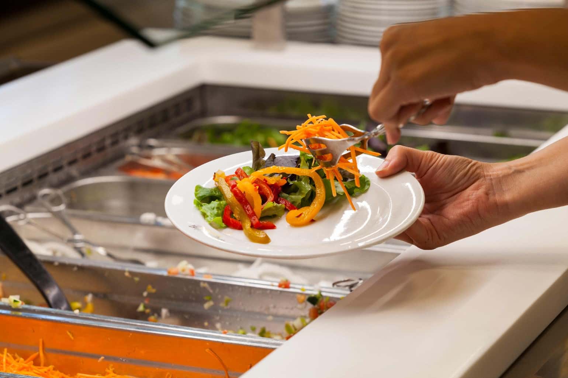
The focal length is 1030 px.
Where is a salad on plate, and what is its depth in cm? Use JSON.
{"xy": [282, 184], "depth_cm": 102.7}
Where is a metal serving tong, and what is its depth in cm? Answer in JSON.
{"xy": [347, 142], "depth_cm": 99.4}
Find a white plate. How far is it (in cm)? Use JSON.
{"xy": [313, 237], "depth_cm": 96.5}
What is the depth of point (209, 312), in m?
1.177
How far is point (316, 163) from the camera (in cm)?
104.2
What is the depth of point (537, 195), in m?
1.033
